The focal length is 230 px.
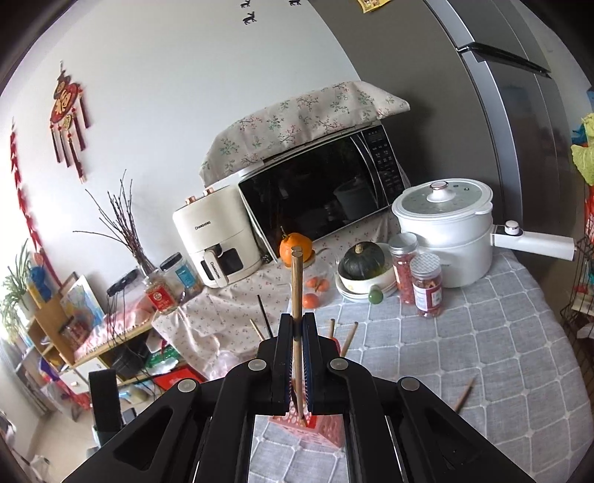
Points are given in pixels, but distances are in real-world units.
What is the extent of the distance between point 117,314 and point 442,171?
1445 millimetres

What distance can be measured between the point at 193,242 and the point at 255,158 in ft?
1.071

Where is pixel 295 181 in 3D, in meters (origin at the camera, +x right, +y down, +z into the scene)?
(-0.008, -0.210, 0.574)

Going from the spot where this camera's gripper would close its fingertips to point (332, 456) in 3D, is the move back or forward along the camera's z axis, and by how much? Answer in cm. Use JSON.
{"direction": "forward", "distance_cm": 11.4}

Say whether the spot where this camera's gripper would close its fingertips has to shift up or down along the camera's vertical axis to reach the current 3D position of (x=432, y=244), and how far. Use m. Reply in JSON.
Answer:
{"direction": "up", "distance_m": 0.069}

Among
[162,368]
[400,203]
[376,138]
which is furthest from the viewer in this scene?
[162,368]

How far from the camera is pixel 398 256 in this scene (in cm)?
39.2

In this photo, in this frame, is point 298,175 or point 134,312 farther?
point 134,312

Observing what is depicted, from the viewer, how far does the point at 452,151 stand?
1.701ft

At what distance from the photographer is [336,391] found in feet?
0.222

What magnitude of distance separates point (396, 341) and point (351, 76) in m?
1.007

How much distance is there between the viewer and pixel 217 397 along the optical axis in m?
0.066

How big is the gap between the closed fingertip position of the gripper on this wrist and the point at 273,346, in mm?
39

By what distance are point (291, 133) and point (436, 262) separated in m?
0.437

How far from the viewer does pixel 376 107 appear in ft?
1.605

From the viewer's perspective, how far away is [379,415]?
0.050 m

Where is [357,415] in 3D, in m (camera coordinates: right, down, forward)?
(0.016, 0.042, 0.051)

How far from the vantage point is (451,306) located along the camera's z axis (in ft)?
1.236

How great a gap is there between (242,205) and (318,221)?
26.0 cm

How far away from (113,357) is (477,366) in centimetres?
130.2

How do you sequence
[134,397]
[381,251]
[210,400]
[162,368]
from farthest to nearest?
[134,397], [162,368], [381,251], [210,400]

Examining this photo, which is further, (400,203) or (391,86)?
(391,86)

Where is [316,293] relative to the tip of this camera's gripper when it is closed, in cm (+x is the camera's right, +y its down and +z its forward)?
(4.8, 4.9, 47.9)

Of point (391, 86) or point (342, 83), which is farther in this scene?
point (391, 86)

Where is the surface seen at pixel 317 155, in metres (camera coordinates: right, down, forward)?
(0.049, -0.279, 0.553)

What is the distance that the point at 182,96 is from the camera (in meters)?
0.673

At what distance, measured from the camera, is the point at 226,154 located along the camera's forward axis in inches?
19.23
